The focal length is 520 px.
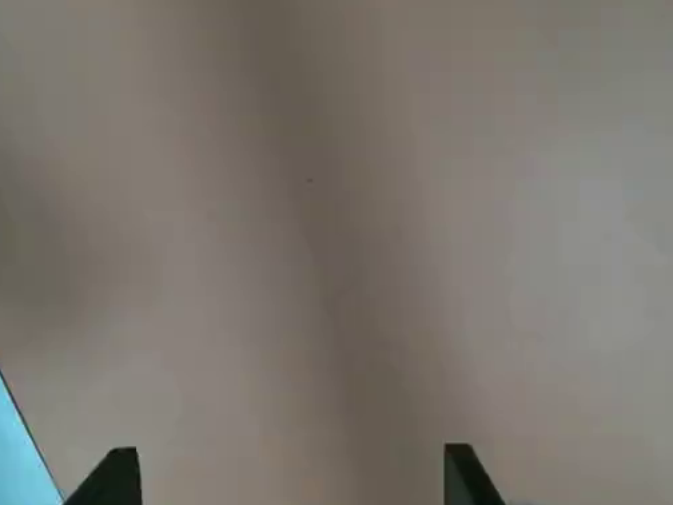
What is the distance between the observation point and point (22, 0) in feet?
1.503

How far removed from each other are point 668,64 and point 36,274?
631 millimetres

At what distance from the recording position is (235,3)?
1.527 feet

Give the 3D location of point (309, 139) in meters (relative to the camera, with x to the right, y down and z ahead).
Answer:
(-0.026, -0.105, 0.486)

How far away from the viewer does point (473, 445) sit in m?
0.539

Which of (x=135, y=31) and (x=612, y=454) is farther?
(x=612, y=454)

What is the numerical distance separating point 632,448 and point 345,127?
17.68 inches

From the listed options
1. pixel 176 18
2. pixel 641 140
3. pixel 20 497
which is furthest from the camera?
pixel 20 497

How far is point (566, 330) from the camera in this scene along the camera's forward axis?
0.523m

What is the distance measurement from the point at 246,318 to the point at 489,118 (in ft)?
0.988

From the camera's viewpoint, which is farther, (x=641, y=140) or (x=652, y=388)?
(x=652, y=388)

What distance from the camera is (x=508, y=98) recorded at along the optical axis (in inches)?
19.14

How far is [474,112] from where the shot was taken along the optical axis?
19.17 inches

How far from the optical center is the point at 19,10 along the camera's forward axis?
1.507ft

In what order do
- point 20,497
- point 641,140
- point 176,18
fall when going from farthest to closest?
1. point 20,497
2. point 641,140
3. point 176,18

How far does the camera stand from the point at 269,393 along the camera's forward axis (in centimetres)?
52.2

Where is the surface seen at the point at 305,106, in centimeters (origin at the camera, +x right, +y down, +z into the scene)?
(-2.9, -13.5, 48.1)

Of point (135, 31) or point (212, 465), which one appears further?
point (212, 465)

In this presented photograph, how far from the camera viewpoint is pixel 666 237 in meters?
0.511

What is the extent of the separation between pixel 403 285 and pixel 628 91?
27.6cm

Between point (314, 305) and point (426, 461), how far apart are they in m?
0.207

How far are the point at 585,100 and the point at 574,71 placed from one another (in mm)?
29

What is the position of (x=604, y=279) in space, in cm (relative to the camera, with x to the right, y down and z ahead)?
(26.6, 2.8, 51.6)
